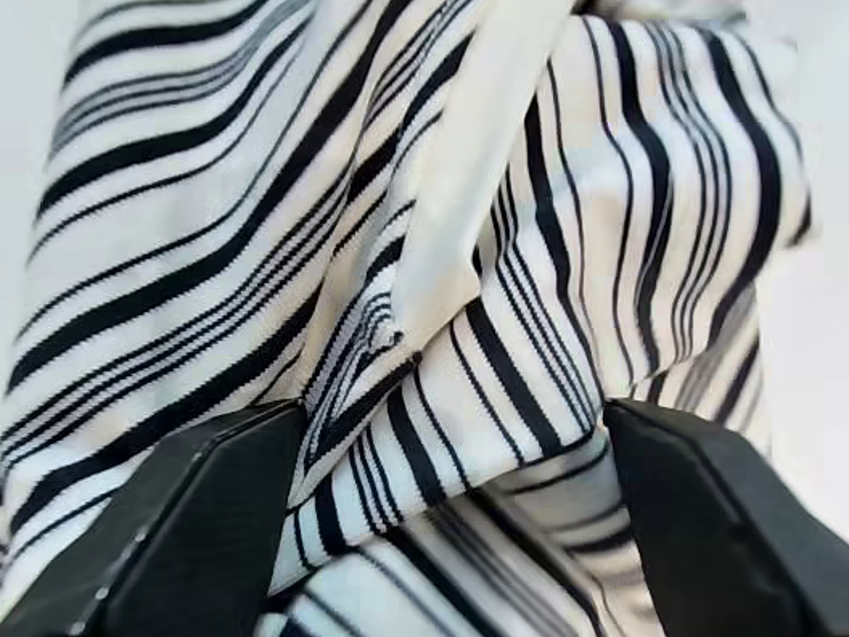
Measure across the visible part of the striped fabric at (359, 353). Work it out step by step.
True size ≈ 16.1 cm
Opposite edges: (15, 353), (758, 353)
Size in the image = 758 − 15 = 743 px
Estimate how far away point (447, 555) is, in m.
0.092
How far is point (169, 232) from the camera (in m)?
0.098
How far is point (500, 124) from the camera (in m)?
0.094
